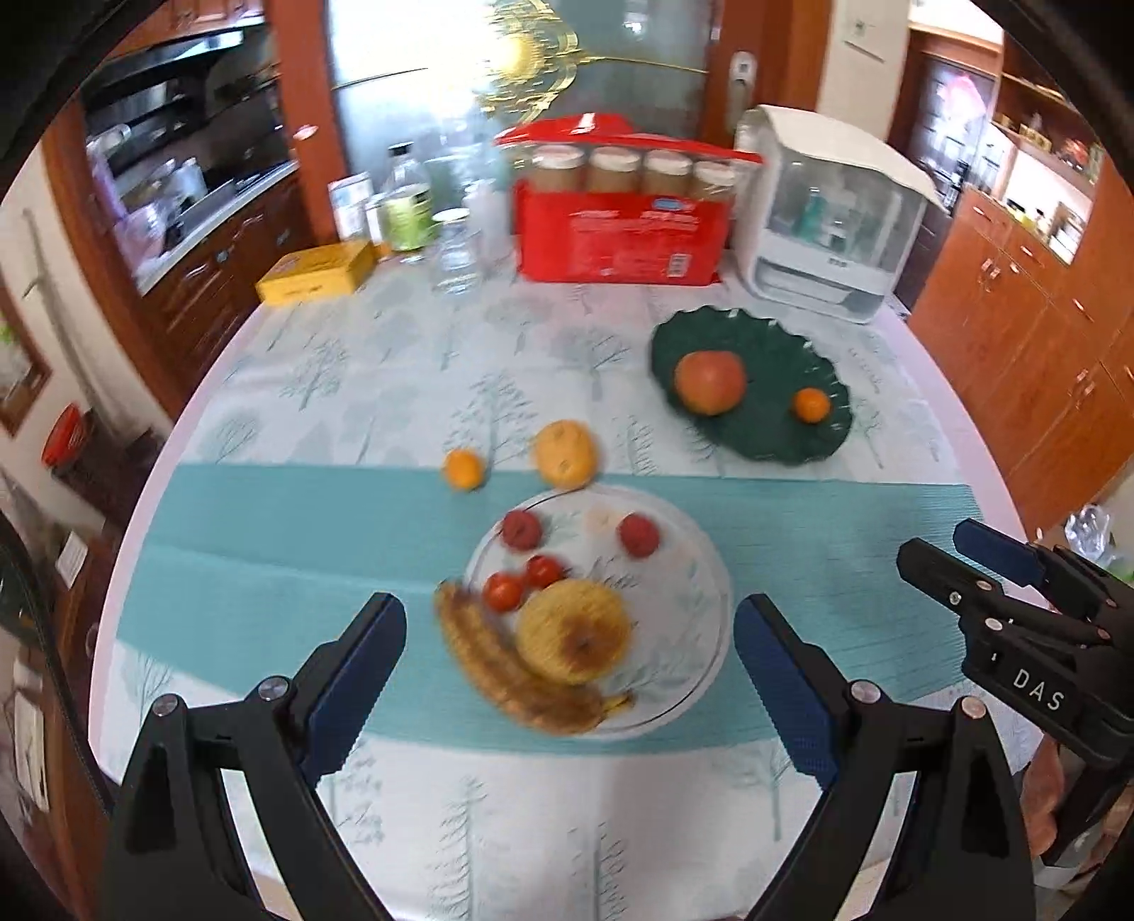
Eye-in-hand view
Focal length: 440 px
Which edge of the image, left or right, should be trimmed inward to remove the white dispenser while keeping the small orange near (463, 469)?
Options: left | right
right
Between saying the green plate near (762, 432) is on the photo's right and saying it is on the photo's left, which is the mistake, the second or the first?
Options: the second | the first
the second
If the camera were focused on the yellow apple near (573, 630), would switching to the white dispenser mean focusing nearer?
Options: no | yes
no
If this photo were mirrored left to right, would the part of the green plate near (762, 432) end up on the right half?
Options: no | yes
no
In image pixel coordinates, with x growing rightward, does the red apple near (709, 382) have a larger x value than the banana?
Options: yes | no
yes
